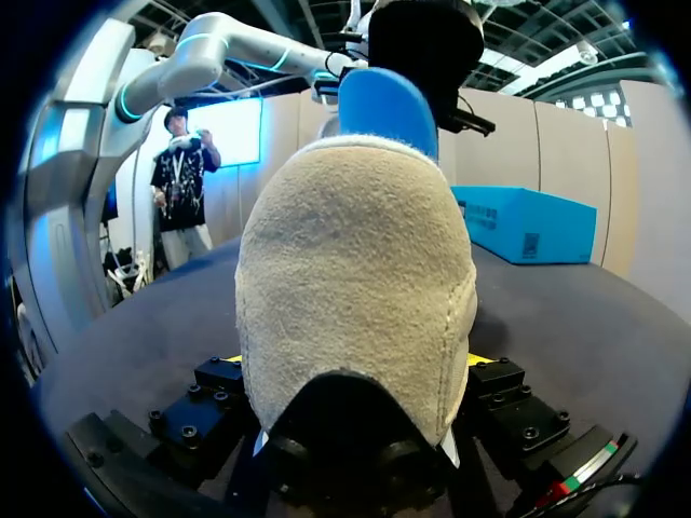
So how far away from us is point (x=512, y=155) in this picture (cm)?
Around 143.3 centimeters.
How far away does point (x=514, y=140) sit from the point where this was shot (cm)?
Around 138.0 centimeters.
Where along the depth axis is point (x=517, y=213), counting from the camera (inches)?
Around 13.0 inches.
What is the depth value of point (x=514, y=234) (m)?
Around 0.346 meters.
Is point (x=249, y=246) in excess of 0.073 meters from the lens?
No.
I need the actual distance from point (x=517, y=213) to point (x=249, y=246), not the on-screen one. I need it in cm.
Around 42.5 centimeters.
